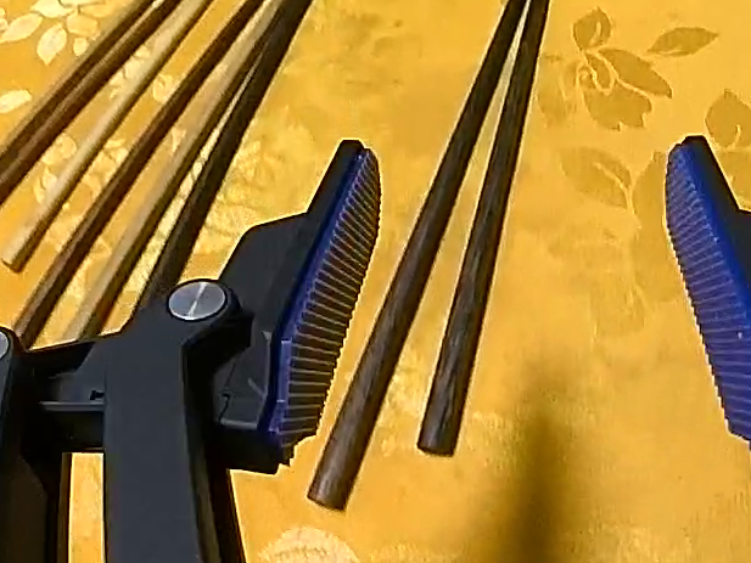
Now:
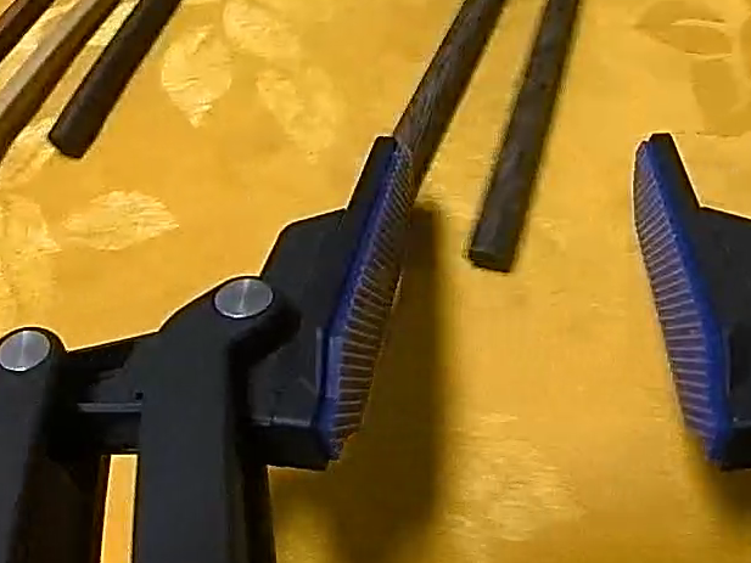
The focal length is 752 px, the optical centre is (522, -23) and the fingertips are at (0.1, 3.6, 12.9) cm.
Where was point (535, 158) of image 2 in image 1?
[467, 370]
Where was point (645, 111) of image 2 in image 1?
[554, 326]
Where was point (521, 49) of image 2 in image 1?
[453, 282]
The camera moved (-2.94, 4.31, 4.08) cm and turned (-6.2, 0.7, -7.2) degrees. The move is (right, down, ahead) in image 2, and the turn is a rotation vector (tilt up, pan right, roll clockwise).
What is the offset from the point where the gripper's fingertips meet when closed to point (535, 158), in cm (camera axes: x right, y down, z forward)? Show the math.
Match in image 1: (467, 370)
Lens distortion: too large to triangulate
Depth: about 13.8 cm
Right of the camera = (x - centre x) * depth / focal length = (535 - 522) * 13.8 / 752 = 0.2 cm
Down from the camera = (y - centre y) * depth / focal length = (158 - (-23)) * 13.8 / 752 = 3.3 cm
Offset = (right, down, depth) - fingertips = (0.2, 3.3, 13.8) - (0.1, 3.6, 12.9) = (0.1, -0.3, 0.9) cm
Would the fingertips close on that exact spot? maybe
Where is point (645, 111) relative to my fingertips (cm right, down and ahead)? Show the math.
Match in image 1: (554, 326)
Lens distortion: significant, but it mostly cancels in the depth
With the camera's turn undone = (554, 326) rotated by (6.2, -0.7, 7.2) degrees = (507, 232)
Shift in x = 507 - 645 = -138 px
Pixels from centre = 507 - 522 = -15 px
Depth = (focal length * move right - pixels from centre * move ahead) / shift = (752 * (-2.94) - (-15) * 4.08) / (-138) = (-2210.88 - (-61.2)) / (-138) = -2149.68 / (-138) = 15.6 cm
Right of the camera = (x - centre x) * depth / focal length = (645 - 522) * 15.6 / 752 = 2.6 cm
Down from the camera = (y - centre y) * depth / focal length = (111 - (-23)) * 15.6 / 752 = 2.8 cm
Offset = (right, down, depth) - fingertips = (2.6, 2.8, 15.6) - (0.1, 3.6, 12.9) = (2.5, -0.8, 2.7) cm
Would the fingertips close on that exact spot? no
